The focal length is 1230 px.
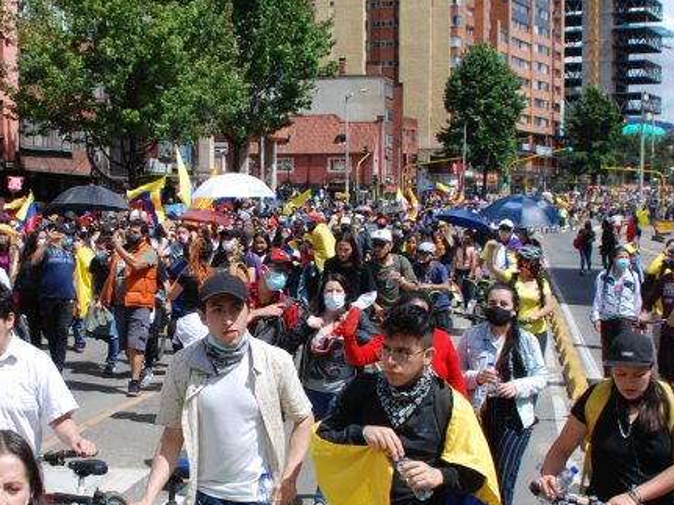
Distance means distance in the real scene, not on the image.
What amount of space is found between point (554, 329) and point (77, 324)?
6.72m

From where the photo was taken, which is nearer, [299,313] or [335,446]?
[335,446]

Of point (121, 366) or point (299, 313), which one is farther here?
point (121, 366)

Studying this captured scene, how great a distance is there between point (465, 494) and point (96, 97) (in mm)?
36157

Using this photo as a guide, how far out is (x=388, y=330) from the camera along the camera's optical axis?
4.80m

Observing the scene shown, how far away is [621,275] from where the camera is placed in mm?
13337

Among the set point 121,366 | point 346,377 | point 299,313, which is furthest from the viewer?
point 121,366

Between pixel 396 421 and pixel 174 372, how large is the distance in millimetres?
973

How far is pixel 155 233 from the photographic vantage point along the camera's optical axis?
2205 cm

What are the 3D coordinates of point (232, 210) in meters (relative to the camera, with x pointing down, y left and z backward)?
(-1.17, 2.92, -34.06)

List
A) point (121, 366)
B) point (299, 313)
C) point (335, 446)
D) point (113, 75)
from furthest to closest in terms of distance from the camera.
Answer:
1. point (113, 75)
2. point (121, 366)
3. point (299, 313)
4. point (335, 446)

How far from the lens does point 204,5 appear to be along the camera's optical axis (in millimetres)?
40788

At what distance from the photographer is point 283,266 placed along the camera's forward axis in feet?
39.9

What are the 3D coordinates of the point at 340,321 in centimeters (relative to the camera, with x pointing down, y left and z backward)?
(48, -2, -851)

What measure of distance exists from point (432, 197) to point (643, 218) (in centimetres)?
1104

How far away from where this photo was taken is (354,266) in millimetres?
10860

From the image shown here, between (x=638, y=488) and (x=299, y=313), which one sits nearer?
(x=638, y=488)

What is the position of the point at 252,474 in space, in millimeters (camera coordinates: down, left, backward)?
(905, 345, -4977)

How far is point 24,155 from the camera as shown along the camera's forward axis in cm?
4892

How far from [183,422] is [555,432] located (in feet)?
24.4

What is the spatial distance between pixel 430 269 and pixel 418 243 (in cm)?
129

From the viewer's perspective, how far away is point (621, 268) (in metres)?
13.1

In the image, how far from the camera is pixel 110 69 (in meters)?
38.0
